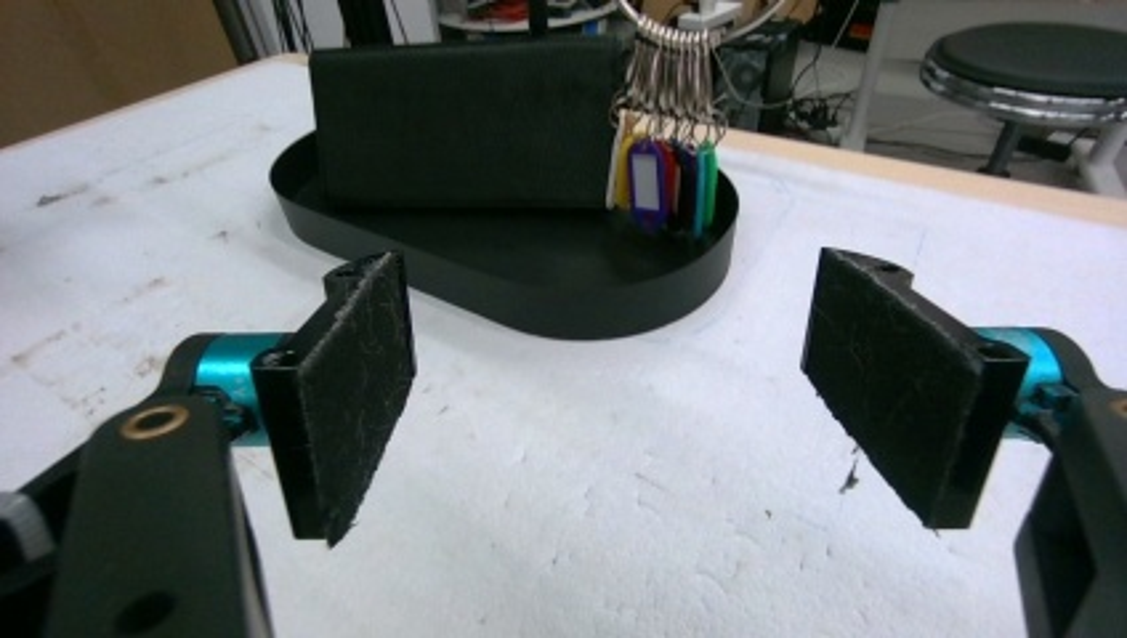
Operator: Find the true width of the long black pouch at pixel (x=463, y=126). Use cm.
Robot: 9 centimetres wide.
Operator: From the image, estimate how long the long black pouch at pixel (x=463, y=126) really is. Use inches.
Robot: My estimate is 7 inches.
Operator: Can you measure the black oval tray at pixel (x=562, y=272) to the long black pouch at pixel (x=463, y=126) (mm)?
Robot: Approximately 109 millimetres.
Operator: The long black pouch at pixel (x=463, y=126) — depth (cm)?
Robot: I'd estimate 33 centimetres.
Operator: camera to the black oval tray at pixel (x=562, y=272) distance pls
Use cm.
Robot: 30 centimetres, roughly.
